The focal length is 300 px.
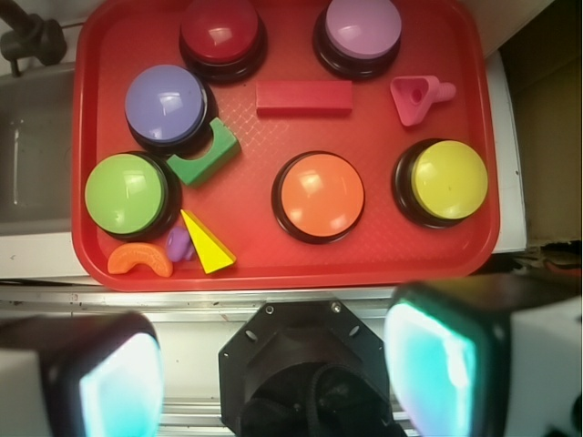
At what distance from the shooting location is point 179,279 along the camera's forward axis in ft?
0.887

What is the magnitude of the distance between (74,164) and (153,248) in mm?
116

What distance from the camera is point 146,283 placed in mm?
272

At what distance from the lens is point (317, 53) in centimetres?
29.0

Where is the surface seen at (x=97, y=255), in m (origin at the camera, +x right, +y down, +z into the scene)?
(-0.171, 0.031, 0.279)

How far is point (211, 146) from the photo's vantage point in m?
0.276

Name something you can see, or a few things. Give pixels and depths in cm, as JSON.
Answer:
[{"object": "lavender-blue button", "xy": [165, 104], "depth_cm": 25.6}, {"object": "yellow wedge", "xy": [207, 244], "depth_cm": 26.2}, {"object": "green button", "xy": [124, 192], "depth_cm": 24.8}, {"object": "dark red button", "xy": [219, 30], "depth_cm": 26.7}, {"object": "orange crescent", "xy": [138, 260], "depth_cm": 26.7}, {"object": "red rectangular block", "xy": [303, 98], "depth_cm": 27.8}]

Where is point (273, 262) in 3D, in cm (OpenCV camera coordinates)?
(-0.3, 3.7, 28.3)

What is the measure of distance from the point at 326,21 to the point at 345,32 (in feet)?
0.069

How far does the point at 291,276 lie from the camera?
27.2 centimetres

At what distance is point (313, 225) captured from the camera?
25.5 cm

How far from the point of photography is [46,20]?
0.929 feet

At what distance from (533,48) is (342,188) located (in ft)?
0.833

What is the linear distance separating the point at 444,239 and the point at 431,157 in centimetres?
8.5

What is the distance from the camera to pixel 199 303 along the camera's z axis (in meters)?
0.289
